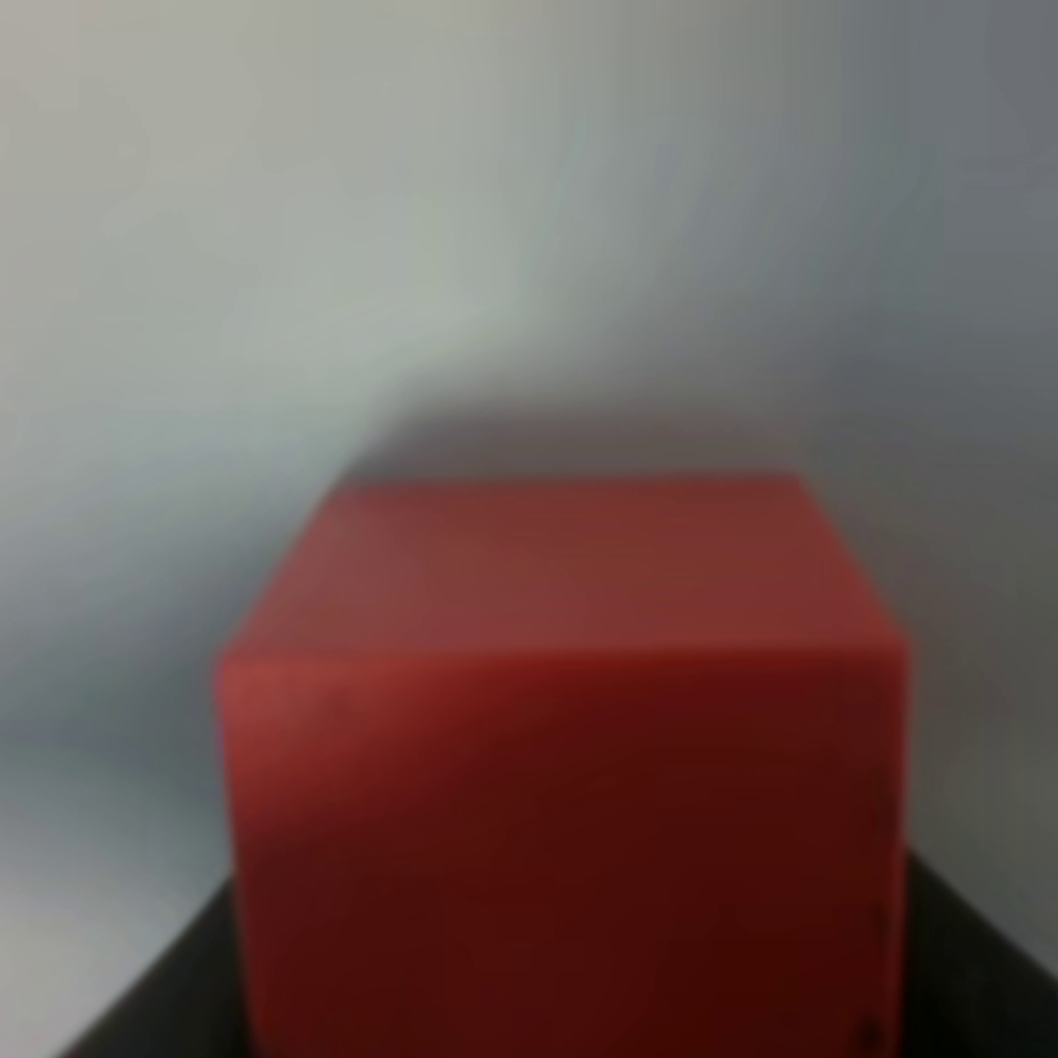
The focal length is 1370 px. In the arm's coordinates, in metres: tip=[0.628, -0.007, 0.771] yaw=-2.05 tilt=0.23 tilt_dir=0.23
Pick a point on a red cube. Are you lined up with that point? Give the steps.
Red cube: pixel (559, 775)
Going straight down, the gripper lands at: (544, 883)
Offset right in the image ≈ 0.004 m
Offset up in the image ≈ 0.021 m
Image right, in the arm's axes = (cos(yaw), sin(yaw)) = (cos(-2.05), sin(-2.05)) = (-0.461, -0.887)
Image up, in the arm's axes = (-sin(yaw), cos(yaw)) = (0.887, -0.461)
Move = offset right * image right + offset up * image up = 0.004 * (-0.461, -0.887) + 0.021 * (0.887, -0.461) = (0.017, -0.013) m
Goal = tip + move = (0.628, -0.007) + (0.017, -0.013) = (0.645, -0.020) m
Length of the move = sqrt(0.017^2 + (-0.013)^2) = 0.021 m
Lined up (within 0.02 m)? 0.021 >= 0.02, so no
